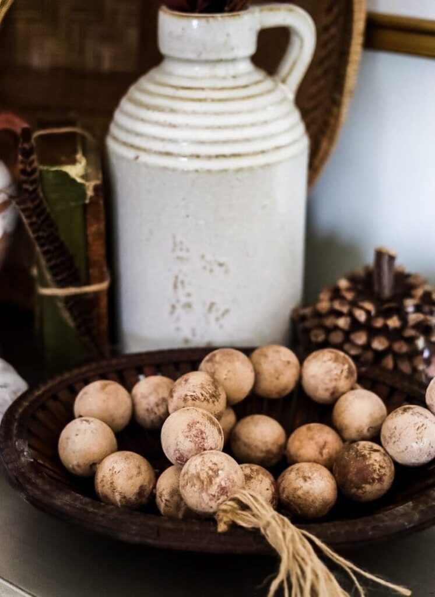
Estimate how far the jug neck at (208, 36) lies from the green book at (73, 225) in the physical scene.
18.2 centimeters

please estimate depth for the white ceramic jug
90.0 centimeters

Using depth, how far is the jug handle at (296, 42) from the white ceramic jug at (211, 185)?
14.2 centimeters

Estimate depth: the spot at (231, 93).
90.5 centimeters

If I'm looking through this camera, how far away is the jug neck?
89.1 centimeters

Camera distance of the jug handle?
94.2 centimeters

